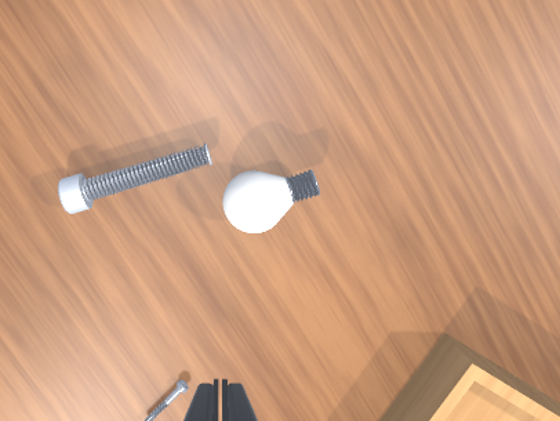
To line the gripper up with the bulb at column 265, row 198, it should move 1.8cm right and 2.7cm up.
The planar move that aligns the end effector with the bolt at column 127, row 177 is 3.8cm left and 3.4cm up.
Counting only the direction the gripper points, the bolt at column 127, row 177 is ahead of the jaw tips by 10.2cm.
The sideways and vertical offset from the gripper's axis to the spot at column 526, row 87 is 13.6cm right and 7.0cm up.
